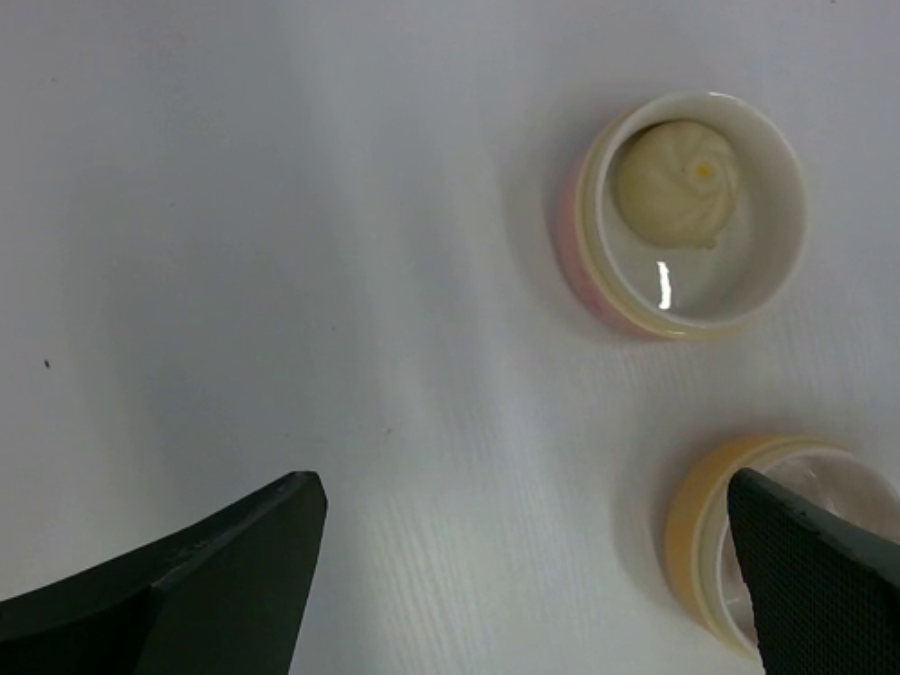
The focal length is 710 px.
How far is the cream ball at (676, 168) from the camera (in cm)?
32.4
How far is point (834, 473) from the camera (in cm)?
36.1
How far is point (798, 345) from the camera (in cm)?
39.2
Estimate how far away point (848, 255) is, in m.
0.398
